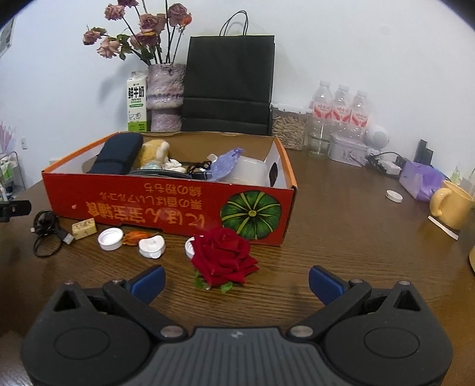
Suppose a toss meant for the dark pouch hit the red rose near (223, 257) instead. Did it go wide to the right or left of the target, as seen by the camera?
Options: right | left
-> right
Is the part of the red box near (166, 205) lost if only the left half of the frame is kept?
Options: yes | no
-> no
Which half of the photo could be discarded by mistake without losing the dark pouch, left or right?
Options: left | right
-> right
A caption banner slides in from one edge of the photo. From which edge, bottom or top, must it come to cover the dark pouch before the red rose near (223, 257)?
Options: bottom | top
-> top
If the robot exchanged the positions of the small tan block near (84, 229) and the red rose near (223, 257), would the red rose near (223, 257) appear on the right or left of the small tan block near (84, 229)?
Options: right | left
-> left
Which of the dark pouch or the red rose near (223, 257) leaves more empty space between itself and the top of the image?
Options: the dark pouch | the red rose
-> the red rose
